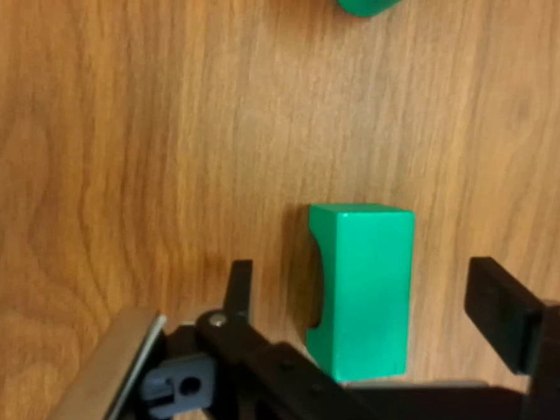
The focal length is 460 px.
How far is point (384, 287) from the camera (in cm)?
17.0
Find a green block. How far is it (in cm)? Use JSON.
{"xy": [360, 231], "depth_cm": 16.5}
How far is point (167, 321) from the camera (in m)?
0.183
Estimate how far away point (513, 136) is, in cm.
21.1
